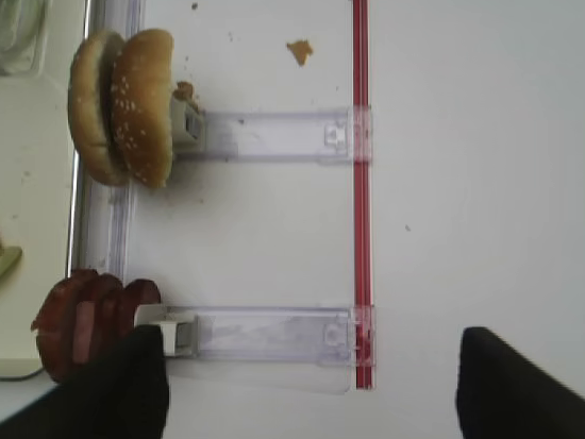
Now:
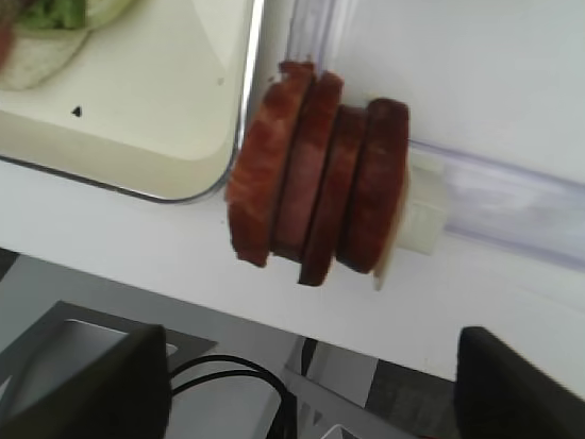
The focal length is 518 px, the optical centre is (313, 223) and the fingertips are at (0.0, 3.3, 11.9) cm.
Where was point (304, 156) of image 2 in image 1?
[83, 308]
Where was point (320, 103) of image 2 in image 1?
[95, 283]
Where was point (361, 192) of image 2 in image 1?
[119, 322]
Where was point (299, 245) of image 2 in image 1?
[86, 361]
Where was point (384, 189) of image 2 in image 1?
[128, 317]
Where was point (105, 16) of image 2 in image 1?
out of view
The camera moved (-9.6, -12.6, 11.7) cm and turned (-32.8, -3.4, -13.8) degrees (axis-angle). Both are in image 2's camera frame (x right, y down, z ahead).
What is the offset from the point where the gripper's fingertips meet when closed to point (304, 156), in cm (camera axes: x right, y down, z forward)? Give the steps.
Match in image 1: (83, 308)
Lens distortion: small
Corrected for the turn = (83, 308) rotated by (32.8, 3.4, 13.8) degrees = (121, -59)
Shift in y = -59 - 156 = -215 px
Pixels from centre = -59 - 223 = -282 px
Depth = (focal length × move down - pixels from centre × move ahead) / shift = (518 × (-12.6) - (-282) × 11.7) / (-215) = (-6526.8 - (-3299.4)) / (-215) = -3227.4 / (-215) = 15.0 cm
Right of the camera = (x - centre x) × depth / focal length = (304 - 313) × 15.0 / 518 = -0.3 cm
Down from the camera = (y - centre y) × depth / focal length = (156 - 223) × 15.0 / 518 = -1.9 cm
Offset = (right, down, depth) - fingertips = (-0.3, -1.9, 15.0) - (0.0, 3.3, 11.9) = (-0.3, -5.2, 3.1) cm
If I closed now, would that point be between the fingertips? no
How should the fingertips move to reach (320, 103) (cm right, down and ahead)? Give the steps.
Match in image 1: (95, 283)
Lens distortion: small
Corrected for the turn = (95, 283) rotated by (32.8, 3.4, 13.8) degrees = (134, -87)
Shift in y = -87 - 103 = -190 px
Pixels from centre = -87 - 223 = -310 px
Depth = (focal length × move down - pixels from centre × move ahead) / shift = (518 × (-12.6) - (-310) × 11.7) / (-190) = (-6526.8 - (-3627)) / (-190) = -2899.8 / (-190) = 15.3 cm
Right of the camera = (x - centre x) × depth / focal length = (320 - 313) × 15.3 / 518 = 0.2 cm
Down from the camera = (y - centre y) × depth / focal length = (103 - 223) × 15.3 / 518 = -3.5 cm
Offset = (right, down, depth) - fingertips = (0.2, -3.5, 15.3) - (0.0, 3.3, 11.9) = (0.2, -6.8, 3.4) cm
If I closed now, would that point be between the fingertips? no
